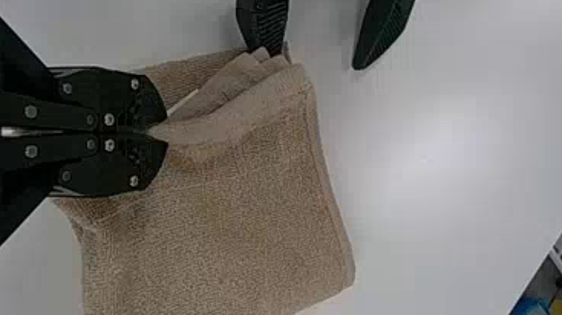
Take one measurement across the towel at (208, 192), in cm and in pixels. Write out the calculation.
True size ≈ 17.4 cm
Edges: (72, 224), (326, 165)
Size in pixels = √((326 − 72)² + (224 − 165)²) = 261 px
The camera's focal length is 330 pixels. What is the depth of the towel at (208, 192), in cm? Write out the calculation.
Depth = focal length × true size / size in pixels = 330 × 17.4 / 261 = 22.0 cm
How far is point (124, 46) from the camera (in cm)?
23.0
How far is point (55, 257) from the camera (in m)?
0.218
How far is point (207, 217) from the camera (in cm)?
22.1
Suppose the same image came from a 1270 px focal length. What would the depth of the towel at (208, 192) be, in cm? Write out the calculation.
Depth = focal length × true size / size in pixels = 1270 × 17.4 / 261 = 84.7 cm
